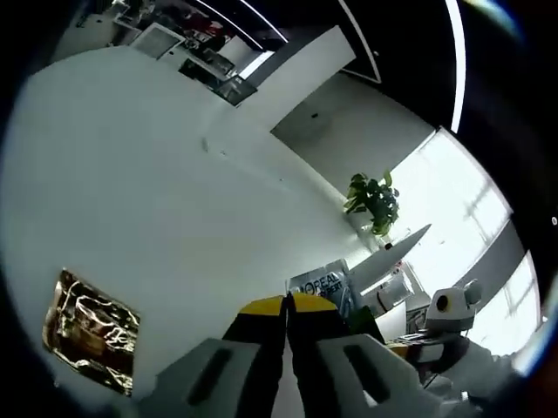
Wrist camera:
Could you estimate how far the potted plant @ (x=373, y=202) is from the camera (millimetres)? 872 mm
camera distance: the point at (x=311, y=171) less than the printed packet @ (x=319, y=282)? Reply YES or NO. NO
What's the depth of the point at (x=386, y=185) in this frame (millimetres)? 933 mm
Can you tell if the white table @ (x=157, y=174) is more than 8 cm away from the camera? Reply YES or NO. YES
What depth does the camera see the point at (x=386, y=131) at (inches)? 92.4 in
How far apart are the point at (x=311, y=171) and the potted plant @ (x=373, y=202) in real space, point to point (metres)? 0.433 m
